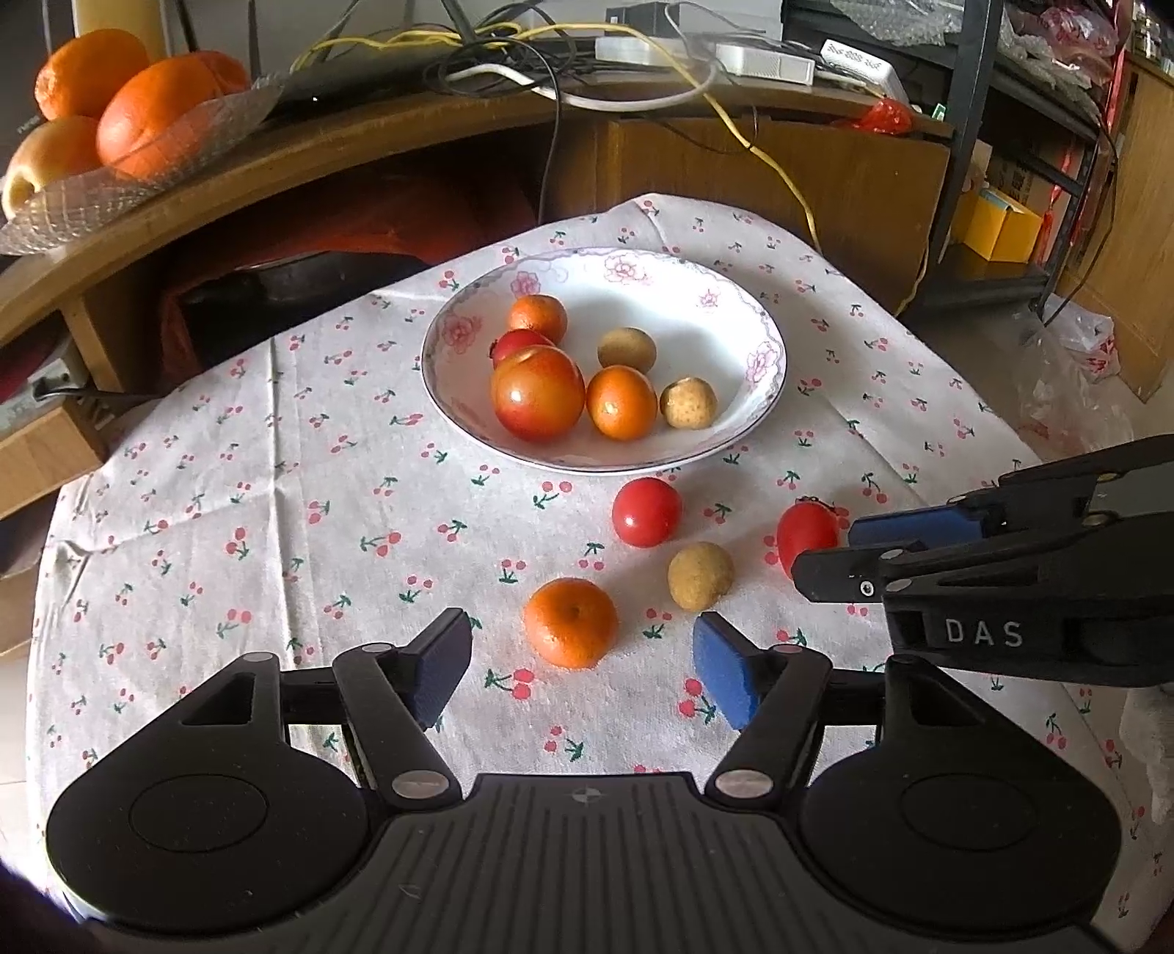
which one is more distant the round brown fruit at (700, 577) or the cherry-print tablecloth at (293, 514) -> The cherry-print tablecloth.
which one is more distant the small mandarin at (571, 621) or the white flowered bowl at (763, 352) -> The white flowered bowl.
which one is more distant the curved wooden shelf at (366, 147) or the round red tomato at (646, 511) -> The curved wooden shelf.
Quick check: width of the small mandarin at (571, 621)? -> About 3.2 cm.
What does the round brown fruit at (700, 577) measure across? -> About 2.6 cm.
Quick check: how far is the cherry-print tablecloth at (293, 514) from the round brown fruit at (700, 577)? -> About 18.6 cm.
